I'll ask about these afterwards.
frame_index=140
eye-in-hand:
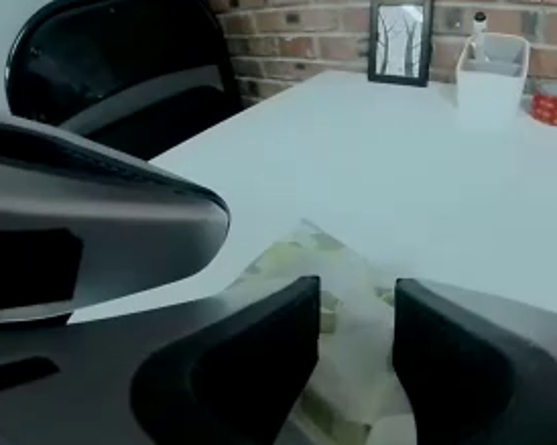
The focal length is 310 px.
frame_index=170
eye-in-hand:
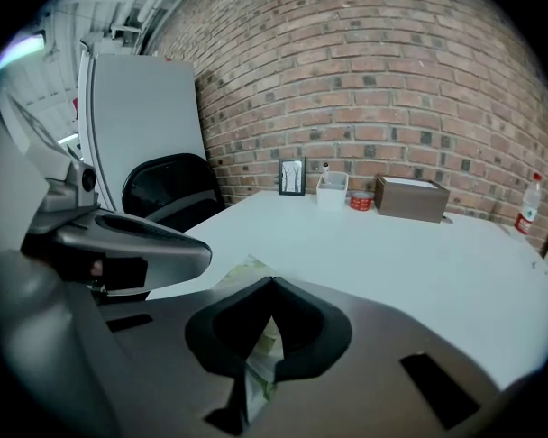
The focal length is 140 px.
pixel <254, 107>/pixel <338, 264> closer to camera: Pixel <338, 264>
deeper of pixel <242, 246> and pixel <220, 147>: Pixel <220, 147>
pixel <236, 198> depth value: 78 cm
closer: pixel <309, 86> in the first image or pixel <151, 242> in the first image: Pixel <151, 242> in the first image
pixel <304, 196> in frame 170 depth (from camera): 51 cm
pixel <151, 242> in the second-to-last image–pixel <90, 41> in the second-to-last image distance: 55 cm
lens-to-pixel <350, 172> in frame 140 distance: 31 cm
